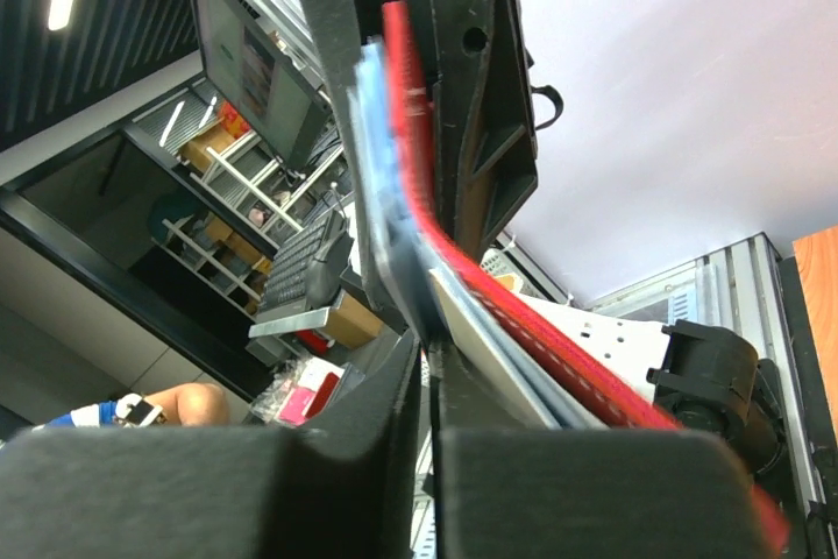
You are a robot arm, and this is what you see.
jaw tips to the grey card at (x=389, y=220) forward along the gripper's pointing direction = 7 millimeters
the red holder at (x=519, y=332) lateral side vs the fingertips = right
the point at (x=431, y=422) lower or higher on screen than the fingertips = lower
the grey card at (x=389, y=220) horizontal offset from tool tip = left: 9 millimeters
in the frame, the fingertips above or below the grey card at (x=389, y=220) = below
